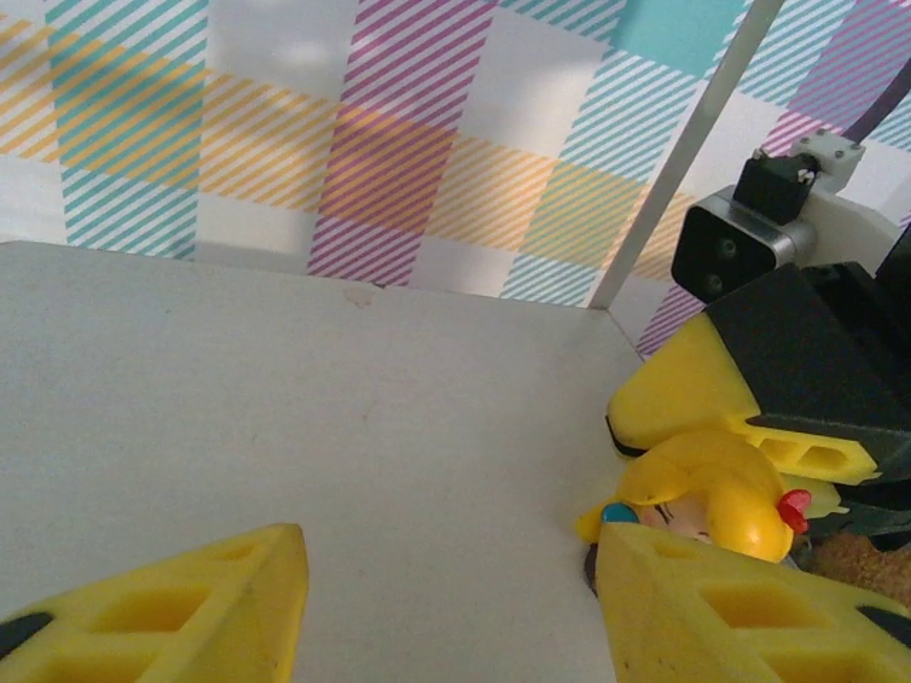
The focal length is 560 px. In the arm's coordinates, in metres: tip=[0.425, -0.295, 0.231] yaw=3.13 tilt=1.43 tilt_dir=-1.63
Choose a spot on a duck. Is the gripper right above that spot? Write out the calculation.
Duck: at (712, 500)
Where the gripper would land: (381, 675)
Offset right in the image: about 0.057 m
Offset up in the image: about 0.022 m
Image right, in the arm's axes = (cos(yaw), sin(yaw)) = (cos(3.13), sin(3.13)) = (-1.000, 0.012)
Image up, in the arm's axes = (-sin(yaw), cos(yaw)) = (-0.012, -1.000)
Move = offset right * image right + offset up * image up = 0.057 * (-1.000, 0.012) + 0.022 * (-0.012, -1.000) = (-0.057, -0.021) m
Target = tip + move = (0.425, -0.295) + (-0.057, -0.021) = (0.368, -0.316) m
Distance to move = sqrt((-0.057)^2 + (-0.021)^2) = 0.061 m
Lined up (within 0.02 m)? 0.061 >= 0.02, so no
